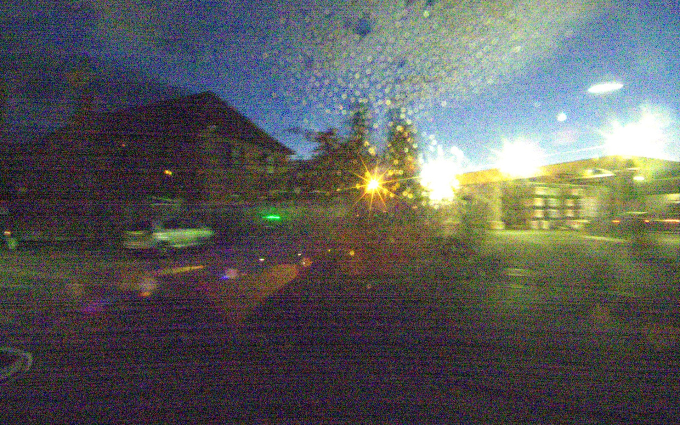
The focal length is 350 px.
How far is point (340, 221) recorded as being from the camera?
690 inches

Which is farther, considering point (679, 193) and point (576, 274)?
point (679, 193)

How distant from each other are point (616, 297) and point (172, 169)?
2200 cm

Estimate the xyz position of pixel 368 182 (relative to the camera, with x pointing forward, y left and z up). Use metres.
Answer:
(9.06, -0.74, 0.91)

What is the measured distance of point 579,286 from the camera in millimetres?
7652

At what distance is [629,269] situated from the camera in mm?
9243

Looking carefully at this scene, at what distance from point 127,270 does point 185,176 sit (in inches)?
437

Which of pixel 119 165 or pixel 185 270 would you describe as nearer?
pixel 185 270

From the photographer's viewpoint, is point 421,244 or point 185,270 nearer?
point 185,270

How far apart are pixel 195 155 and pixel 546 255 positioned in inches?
733

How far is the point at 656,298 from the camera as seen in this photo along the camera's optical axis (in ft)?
21.3

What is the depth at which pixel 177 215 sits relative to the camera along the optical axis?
17.7m

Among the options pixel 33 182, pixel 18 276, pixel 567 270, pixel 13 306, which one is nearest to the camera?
pixel 13 306

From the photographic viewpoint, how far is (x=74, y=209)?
25.9 meters

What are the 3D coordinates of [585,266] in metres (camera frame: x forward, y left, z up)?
(9.73, -6.87, -1.28)

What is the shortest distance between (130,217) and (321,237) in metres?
11.1

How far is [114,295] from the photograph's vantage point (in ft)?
24.5

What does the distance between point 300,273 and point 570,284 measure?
21.6 feet

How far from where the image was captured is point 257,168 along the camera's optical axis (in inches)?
1008

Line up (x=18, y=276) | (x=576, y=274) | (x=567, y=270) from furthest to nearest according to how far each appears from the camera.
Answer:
(x=18, y=276)
(x=567, y=270)
(x=576, y=274)

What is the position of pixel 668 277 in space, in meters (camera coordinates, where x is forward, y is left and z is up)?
(8.13, -7.66, -1.32)

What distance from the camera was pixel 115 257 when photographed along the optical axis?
47.6 feet

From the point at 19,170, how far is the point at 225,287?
3163cm
